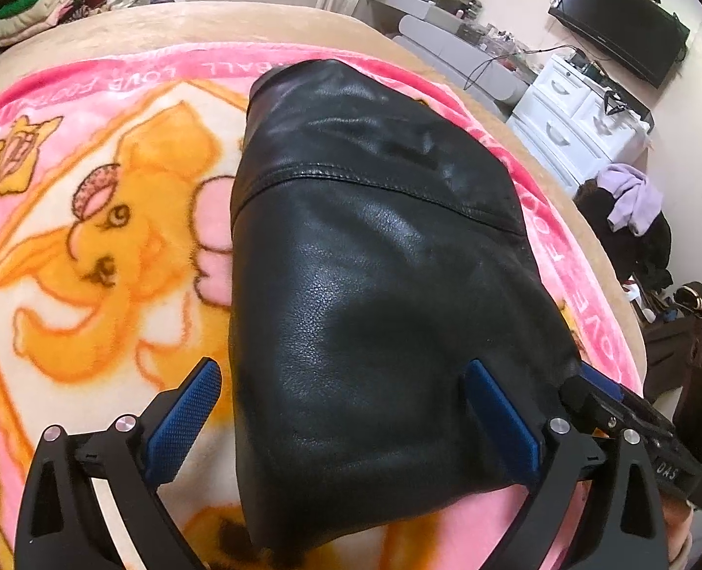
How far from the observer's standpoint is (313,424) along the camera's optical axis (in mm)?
86

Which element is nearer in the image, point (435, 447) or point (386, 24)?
point (435, 447)

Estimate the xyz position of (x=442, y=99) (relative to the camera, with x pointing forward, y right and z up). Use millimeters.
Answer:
(484, 179, 356)

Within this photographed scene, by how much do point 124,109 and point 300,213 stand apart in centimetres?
34.4

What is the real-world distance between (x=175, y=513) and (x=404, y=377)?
14.2 centimetres

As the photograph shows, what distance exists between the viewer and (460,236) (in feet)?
0.480

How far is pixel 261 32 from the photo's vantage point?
1.787 feet

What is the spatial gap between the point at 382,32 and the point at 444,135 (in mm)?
2754

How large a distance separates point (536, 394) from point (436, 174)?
0.136 metres

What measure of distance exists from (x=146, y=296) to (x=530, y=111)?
5.184 feet

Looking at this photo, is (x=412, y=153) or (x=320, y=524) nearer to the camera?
(x=320, y=524)

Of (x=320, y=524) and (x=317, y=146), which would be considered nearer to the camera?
(x=320, y=524)

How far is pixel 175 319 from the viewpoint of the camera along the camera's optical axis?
0.163 m

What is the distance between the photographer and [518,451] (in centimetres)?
6.5

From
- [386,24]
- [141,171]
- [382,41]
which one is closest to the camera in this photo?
[141,171]

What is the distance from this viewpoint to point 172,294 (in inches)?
6.69

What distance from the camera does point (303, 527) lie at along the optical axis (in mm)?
74

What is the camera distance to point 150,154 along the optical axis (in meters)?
0.224

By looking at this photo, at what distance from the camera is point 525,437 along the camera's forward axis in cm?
6.4

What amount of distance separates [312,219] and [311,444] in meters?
0.086

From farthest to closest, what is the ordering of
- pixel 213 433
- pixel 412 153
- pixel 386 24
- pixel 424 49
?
pixel 386 24, pixel 424 49, pixel 412 153, pixel 213 433

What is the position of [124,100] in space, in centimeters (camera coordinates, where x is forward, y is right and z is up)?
(25.8, -30.1, 24.6)

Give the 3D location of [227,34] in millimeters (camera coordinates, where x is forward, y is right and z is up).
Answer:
(495, -295, 611)
